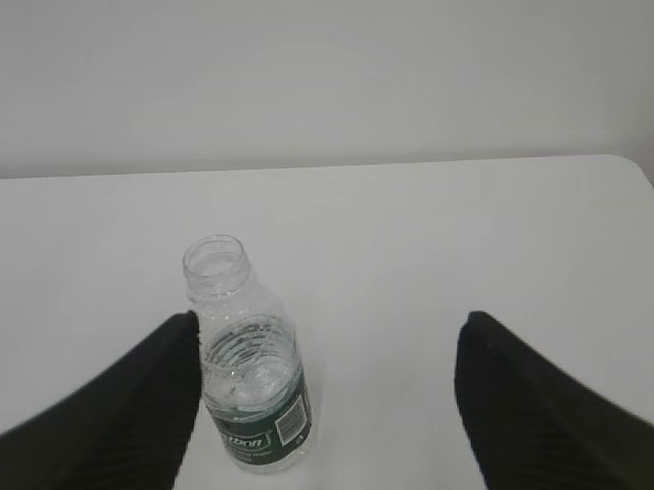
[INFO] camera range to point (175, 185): 57 centimeters
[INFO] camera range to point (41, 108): 55 centimeters
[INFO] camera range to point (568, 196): 50 centimeters
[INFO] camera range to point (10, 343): 42 centimeters
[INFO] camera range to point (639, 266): 42 centimeters
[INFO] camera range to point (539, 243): 45 centimeters
